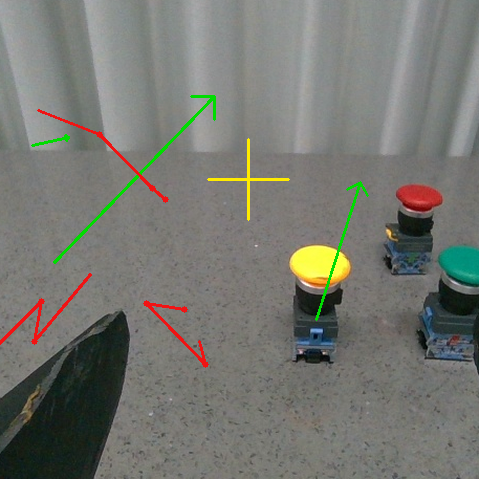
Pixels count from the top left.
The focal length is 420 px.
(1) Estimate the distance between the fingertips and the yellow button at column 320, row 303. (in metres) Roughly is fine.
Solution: 0.17 m
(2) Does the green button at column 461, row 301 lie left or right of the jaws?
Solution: right
